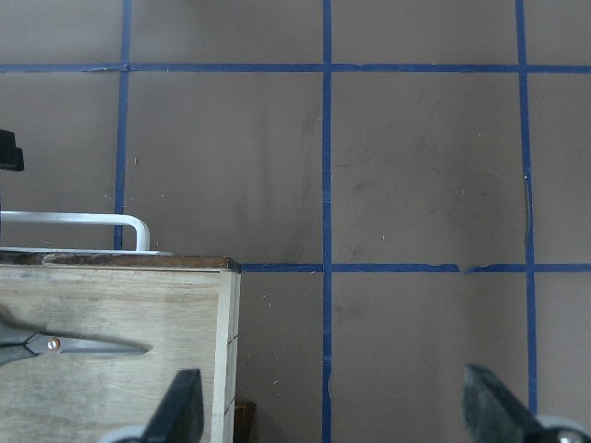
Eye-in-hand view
tool-frame planar fingertip move to the white handle at (6,216) (millimeters; positive means right and up): (-253, +43)
forward gap from the fingertips along the gripper's axis to the white handle at (6,216) (millimeters): 194
